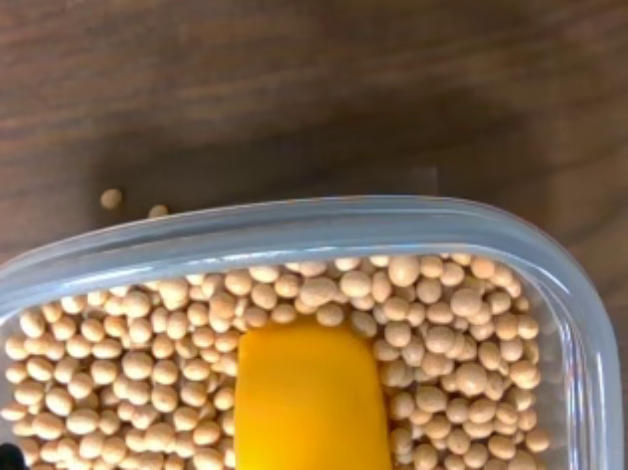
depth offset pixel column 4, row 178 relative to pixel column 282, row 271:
54 mm
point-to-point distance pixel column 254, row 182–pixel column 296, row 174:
13 mm
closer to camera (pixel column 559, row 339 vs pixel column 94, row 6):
pixel column 559, row 339
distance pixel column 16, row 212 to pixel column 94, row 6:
69 mm
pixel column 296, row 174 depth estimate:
206 mm
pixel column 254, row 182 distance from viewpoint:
207 mm
